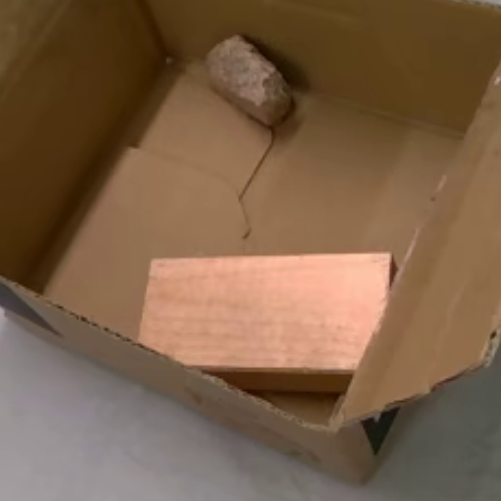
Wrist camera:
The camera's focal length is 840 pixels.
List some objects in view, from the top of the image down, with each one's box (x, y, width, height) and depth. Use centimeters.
1. brown rock: [206, 35, 87, 92]; 48.0 cm
2. wooden block: [140, 254, 252, 138]; 41.8 cm

